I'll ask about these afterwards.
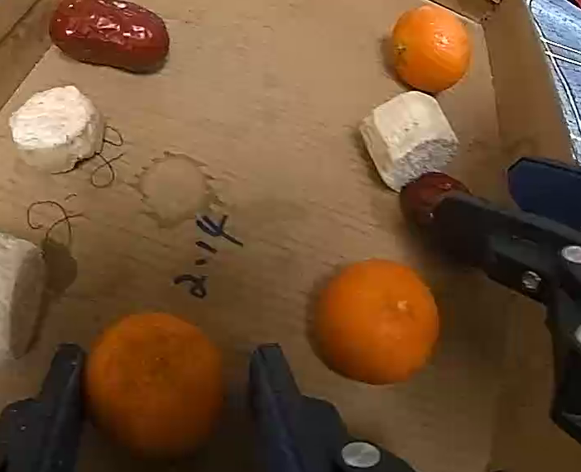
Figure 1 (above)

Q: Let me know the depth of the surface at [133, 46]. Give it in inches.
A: 6.4
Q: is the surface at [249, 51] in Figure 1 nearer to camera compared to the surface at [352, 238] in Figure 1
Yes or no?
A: No
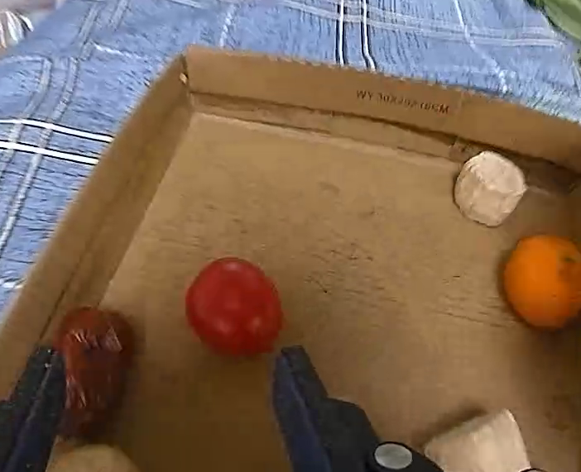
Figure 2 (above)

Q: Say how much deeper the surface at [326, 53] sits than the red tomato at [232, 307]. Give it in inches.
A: 4.9
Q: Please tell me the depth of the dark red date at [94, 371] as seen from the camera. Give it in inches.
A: 5.6
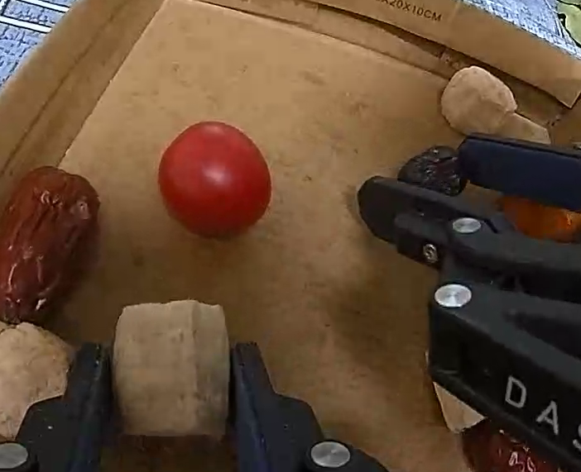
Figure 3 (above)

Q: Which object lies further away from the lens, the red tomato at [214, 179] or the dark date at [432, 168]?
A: dark date
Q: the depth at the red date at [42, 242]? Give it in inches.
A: 4.5
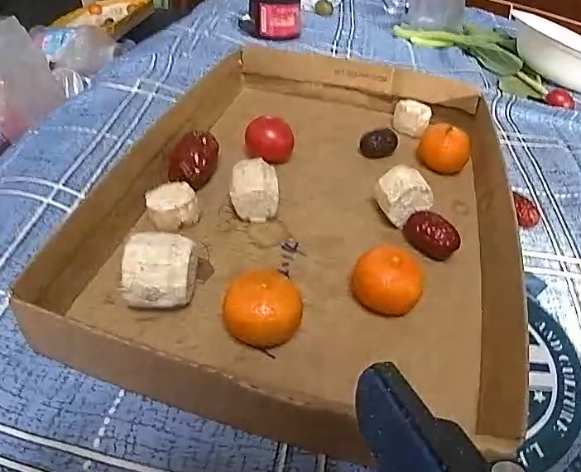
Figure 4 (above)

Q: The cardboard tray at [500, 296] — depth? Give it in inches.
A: 9.1
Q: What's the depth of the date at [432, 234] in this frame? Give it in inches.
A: 10.4
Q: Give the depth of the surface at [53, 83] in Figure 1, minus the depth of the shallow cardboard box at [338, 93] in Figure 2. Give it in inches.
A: -2.0
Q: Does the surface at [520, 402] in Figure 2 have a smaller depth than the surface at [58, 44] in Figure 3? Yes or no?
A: No
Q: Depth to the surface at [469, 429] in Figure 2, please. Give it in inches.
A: 5.3
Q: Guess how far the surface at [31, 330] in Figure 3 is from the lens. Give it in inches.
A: 4.3
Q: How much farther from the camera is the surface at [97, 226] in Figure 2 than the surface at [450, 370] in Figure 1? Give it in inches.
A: 1.0
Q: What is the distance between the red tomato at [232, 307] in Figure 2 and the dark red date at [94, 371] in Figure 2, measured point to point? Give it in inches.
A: 1.8
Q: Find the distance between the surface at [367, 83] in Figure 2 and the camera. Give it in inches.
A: 8.4
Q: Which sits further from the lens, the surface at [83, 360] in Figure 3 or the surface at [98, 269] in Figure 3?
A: surface at [98, 269] in Figure 3
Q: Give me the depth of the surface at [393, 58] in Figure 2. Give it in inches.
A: 11.2
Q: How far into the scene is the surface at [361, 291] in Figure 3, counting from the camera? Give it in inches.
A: 6.1
